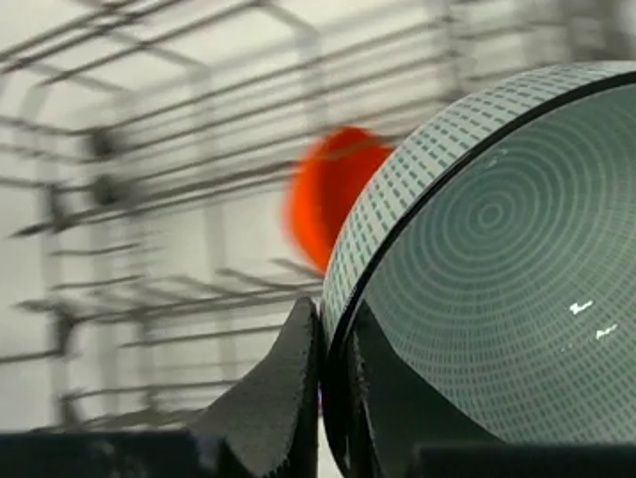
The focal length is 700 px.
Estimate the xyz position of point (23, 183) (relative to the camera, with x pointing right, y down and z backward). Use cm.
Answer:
(-31.3, -5.9, -75.2)

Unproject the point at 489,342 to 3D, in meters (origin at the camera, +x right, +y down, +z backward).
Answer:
(0.044, 0.026, -0.179)

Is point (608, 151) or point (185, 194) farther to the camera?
point (185, 194)

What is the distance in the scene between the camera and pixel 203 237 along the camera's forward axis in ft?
2.090

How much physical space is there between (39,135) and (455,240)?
679mm

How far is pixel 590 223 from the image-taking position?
17.2cm

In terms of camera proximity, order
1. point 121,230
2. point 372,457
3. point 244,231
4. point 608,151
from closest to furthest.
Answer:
point 372,457, point 608,151, point 244,231, point 121,230

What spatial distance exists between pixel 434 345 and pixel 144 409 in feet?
1.778

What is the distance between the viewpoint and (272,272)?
597mm

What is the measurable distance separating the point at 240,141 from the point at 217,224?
0.077 meters

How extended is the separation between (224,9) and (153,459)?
0.639 metres

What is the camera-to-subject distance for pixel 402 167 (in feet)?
0.422

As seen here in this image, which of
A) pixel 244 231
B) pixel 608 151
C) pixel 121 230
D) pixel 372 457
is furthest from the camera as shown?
pixel 121 230

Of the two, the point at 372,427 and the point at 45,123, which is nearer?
the point at 372,427

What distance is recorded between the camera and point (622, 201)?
16.7cm

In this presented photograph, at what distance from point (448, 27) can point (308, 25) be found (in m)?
0.126

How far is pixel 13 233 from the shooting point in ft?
2.532

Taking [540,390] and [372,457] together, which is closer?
[372,457]

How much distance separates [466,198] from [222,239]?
0.474 m

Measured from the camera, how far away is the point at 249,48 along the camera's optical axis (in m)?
0.616

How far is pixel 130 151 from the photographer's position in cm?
68.3

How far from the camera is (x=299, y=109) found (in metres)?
0.587

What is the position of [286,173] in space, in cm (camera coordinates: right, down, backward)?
(-2.6, -5.6, -59.2)
